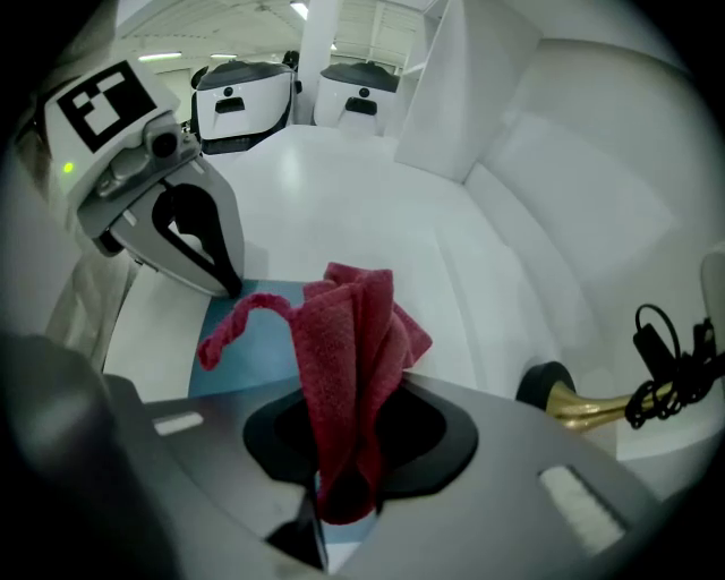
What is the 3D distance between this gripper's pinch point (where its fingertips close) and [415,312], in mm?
86

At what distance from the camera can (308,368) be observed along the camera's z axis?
65 millimetres

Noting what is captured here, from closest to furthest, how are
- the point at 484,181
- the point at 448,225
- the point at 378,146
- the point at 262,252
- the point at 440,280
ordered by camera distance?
the point at 262,252, the point at 440,280, the point at 448,225, the point at 484,181, the point at 378,146

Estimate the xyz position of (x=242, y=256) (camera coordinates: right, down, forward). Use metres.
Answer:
(-0.096, -0.023, 0.117)

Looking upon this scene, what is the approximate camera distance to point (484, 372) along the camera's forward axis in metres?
0.14

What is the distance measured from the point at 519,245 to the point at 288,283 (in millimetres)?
405

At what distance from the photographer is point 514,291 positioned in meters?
0.21

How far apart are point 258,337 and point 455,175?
1.889 ft

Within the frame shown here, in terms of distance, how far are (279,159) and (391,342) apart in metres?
0.41

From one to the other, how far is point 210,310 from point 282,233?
0.11 meters

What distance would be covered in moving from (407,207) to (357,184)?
9.9cm

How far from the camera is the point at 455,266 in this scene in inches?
8.36

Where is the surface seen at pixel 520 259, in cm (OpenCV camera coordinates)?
(29.7, -5.0, 26.0)

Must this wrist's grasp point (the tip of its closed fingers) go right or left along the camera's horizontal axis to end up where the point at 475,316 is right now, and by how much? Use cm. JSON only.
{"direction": "right", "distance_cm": 12.9}

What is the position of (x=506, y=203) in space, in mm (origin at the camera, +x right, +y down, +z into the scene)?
(315, -184, 294)

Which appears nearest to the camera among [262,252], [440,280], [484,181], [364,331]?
[364,331]

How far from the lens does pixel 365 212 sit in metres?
0.23

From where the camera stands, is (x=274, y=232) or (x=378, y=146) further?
(x=378, y=146)

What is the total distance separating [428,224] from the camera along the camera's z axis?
25.6cm

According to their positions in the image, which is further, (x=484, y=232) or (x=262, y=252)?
(x=484, y=232)

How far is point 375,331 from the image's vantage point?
0.09 metres

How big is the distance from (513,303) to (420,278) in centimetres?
14.7

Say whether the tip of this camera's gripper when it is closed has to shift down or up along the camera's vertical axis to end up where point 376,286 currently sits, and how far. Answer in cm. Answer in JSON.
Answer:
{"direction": "up", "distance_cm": 5.3}

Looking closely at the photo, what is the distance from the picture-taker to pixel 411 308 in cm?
16.7

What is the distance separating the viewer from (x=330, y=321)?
0.07m

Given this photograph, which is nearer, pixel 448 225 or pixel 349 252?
pixel 349 252

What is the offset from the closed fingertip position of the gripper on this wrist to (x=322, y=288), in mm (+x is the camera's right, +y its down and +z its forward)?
(-21, -51, 1)
